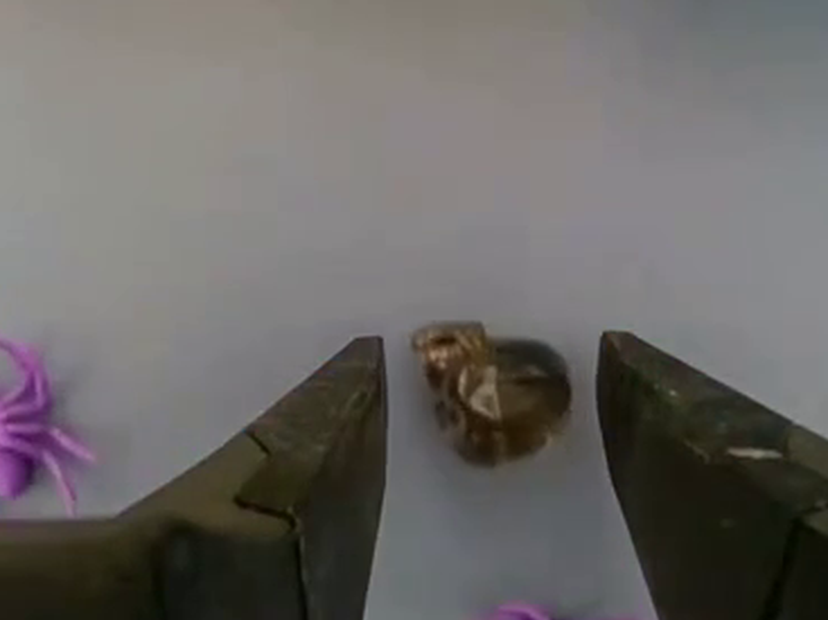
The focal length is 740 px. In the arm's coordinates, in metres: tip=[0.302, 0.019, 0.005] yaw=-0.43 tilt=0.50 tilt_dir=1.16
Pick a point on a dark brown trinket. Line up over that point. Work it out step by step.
Dark brown trinket: pixel (495, 393)
Going straight down, the gripper lands at: (488, 382)
Gap right in the image ≈ 0.002 m
Gap up in the image ≈ -0.001 m
Image right, in the arm's axes = (cos(yaw), sin(yaw)) = (cos(-0.43), sin(-0.43)) = (0.909, -0.417)
Image up, in the arm's axes = (-sin(yaw), cos(yaw)) = (0.417, 0.909)
Move = gap right × image right + gap up × image up = 0.002 × (0.909, -0.417) + (-0.001) × (0.417, 0.909) = (0.001, -0.002) m
Goal = tip + move = (0.302, 0.019) + (0.001, -0.002) = (0.303, 0.017) m
Distance to move = √(0.001² + (-0.002)²) = 0.002 m
Lined up before moving (within 0.02 m)? 0.002 < 0.02, so yes
